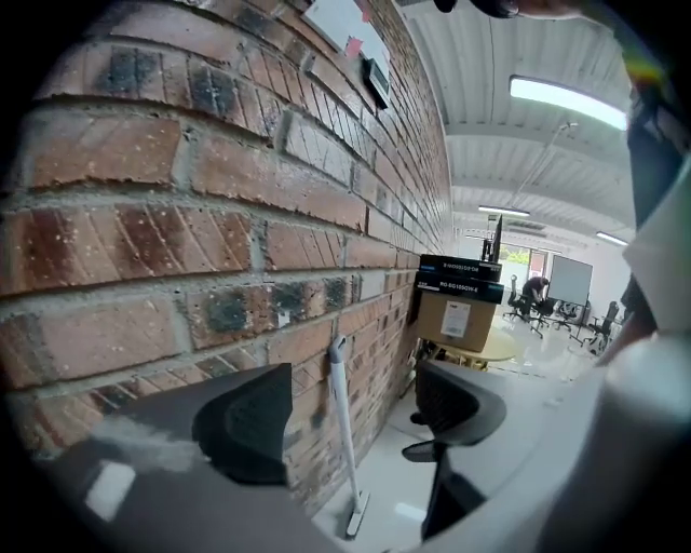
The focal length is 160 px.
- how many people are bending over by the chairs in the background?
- just one
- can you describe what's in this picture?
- a fisheye view of a bright office-like room with a brick wall on the left, a long-handled white cleaning tool leaning on it, boxes on a table, and a person among office chairs in the back.
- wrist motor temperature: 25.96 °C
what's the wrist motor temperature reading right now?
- 25.96 °C
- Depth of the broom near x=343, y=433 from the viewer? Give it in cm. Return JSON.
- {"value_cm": 25.9}
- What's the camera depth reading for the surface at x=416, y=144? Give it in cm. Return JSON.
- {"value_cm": 45.7}
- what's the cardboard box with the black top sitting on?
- it's sitting on a round, yellowish table.
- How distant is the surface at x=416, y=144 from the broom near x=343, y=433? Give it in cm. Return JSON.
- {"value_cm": 85.8}
